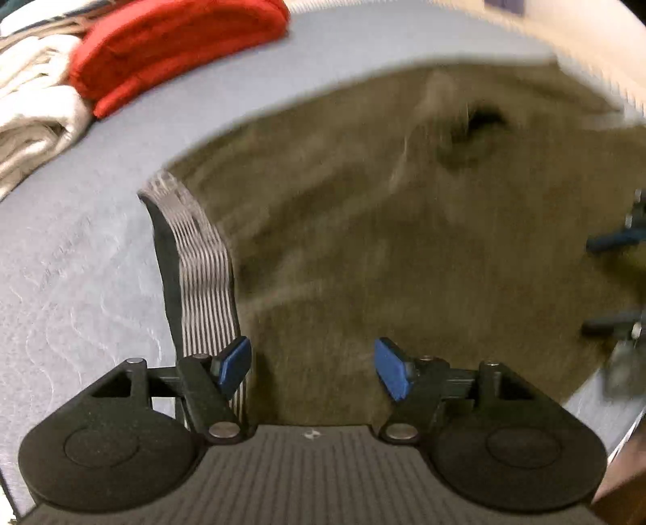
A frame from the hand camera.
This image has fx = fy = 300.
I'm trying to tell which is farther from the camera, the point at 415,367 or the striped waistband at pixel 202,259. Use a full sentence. Between the point at 415,367 and the striped waistband at pixel 202,259, the more distant from the lens is the striped waistband at pixel 202,259.
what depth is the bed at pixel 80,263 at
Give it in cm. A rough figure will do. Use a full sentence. Along the camera's viewing axis, the bed at pixel 80,263 is 29 cm out.
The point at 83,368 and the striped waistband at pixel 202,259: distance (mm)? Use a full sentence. The distance separating the point at 83,368 and the striped waistband at pixel 202,259 is roughly 172 mm.
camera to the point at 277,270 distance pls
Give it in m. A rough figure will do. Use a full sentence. The camera is separated from the point at 277,270 by 0.21 m.
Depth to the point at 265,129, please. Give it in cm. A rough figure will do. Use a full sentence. From the lens, the point at 265,129 is about 33 cm away.
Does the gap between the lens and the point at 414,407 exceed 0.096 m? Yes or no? no
